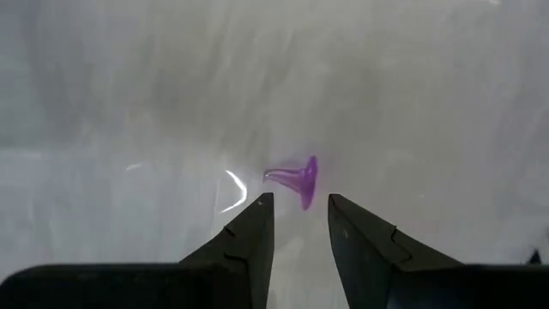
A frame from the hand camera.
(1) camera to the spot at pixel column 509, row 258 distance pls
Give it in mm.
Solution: 174 mm
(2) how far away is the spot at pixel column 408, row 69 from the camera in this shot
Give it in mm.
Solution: 112 mm
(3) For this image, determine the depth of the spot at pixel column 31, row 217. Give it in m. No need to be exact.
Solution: 0.12 m
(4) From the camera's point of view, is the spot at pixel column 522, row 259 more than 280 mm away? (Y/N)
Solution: N
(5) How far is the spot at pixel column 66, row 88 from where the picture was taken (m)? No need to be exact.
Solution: 0.10 m
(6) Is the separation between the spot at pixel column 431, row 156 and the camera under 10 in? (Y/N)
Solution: Y
